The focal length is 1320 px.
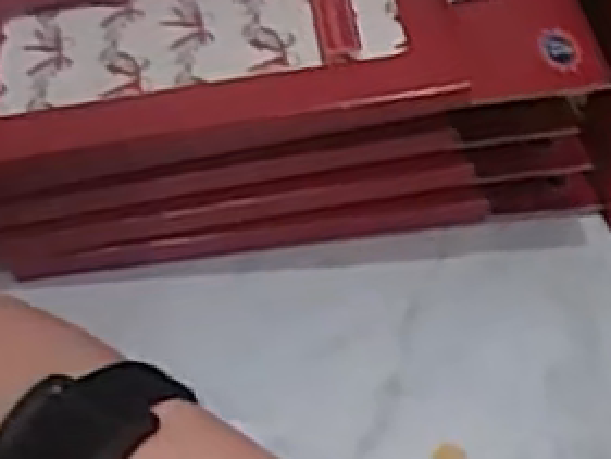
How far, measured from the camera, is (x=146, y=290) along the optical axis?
1.653ft

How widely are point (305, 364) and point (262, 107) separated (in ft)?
0.31

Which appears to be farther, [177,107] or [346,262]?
[346,262]

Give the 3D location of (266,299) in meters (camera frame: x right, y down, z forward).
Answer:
(-0.015, 0.026, 0.502)

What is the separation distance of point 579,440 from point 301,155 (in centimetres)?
14.2

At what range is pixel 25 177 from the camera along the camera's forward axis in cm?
46.1

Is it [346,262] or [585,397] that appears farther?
[346,262]

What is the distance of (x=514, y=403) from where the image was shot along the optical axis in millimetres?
460

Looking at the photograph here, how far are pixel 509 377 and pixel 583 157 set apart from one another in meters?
0.10

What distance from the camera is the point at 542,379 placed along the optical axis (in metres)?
0.47

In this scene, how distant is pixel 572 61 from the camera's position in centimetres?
47.6

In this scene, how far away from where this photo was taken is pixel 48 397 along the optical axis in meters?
0.37

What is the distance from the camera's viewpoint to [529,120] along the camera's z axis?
49.3 cm

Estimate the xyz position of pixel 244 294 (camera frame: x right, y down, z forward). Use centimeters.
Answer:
(-2.3, 2.5, 50.3)

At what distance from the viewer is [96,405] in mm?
368

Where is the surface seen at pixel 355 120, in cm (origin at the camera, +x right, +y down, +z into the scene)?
(1.8, -3.9, 46.6)

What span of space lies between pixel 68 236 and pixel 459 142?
0.491ft

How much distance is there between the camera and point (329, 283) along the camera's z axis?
0.51 m

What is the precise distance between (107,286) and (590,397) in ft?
0.60

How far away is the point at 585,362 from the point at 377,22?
0.476ft
